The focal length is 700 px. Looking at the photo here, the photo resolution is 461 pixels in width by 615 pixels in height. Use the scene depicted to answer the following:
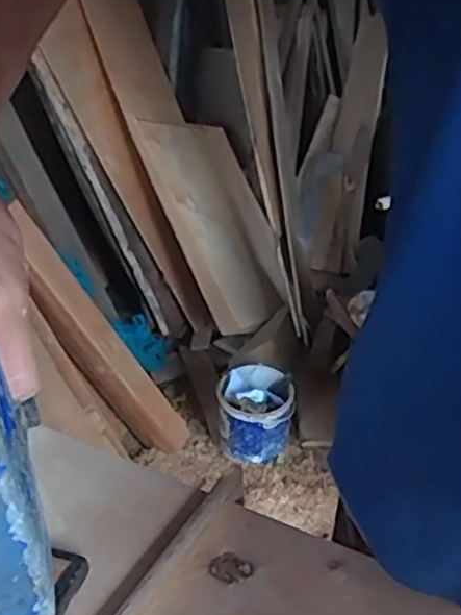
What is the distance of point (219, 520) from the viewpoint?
1.176 feet

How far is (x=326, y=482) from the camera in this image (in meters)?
1.660

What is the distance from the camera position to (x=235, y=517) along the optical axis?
36.2 cm

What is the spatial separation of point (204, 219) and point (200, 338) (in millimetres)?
364

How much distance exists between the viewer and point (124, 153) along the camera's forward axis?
214.5cm

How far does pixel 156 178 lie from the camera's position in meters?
2.155

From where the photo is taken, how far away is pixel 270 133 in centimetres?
221.1

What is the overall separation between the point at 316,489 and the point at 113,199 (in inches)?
40.38

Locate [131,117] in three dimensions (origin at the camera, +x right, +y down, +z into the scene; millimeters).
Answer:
(-281, -531, 2157)

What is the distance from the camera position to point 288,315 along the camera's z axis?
2070 millimetres

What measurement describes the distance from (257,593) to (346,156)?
2.365 meters

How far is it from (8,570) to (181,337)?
2018 millimetres

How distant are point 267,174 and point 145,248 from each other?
431 mm

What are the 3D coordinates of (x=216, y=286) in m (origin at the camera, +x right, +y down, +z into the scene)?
(-0.040, -0.058, 2.235)

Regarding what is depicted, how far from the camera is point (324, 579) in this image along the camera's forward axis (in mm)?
325

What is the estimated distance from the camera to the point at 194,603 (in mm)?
318

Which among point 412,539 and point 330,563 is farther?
point 330,563

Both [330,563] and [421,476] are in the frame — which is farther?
[330,563]

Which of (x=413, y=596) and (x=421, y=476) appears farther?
(x=413, y=596)

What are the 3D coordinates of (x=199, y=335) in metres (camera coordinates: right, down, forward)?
(-0.095, 0.091, 2.186)

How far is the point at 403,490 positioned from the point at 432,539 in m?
0.024
